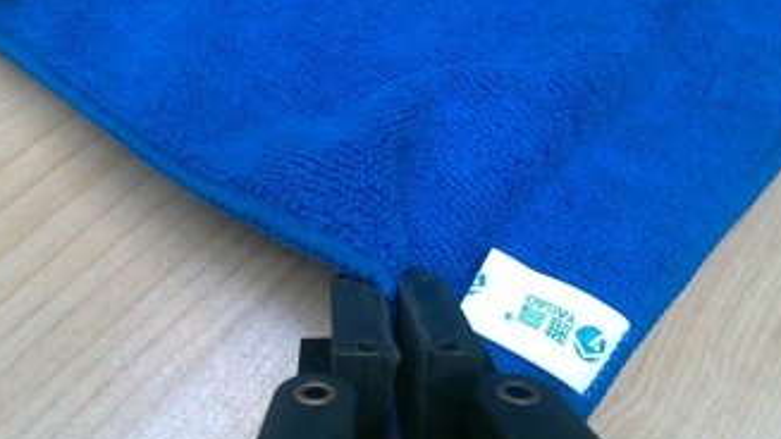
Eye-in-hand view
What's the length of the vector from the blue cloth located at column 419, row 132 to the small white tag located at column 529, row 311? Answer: 47 mm.
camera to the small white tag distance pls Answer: 103 mm.
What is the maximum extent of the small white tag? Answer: 29 mm.
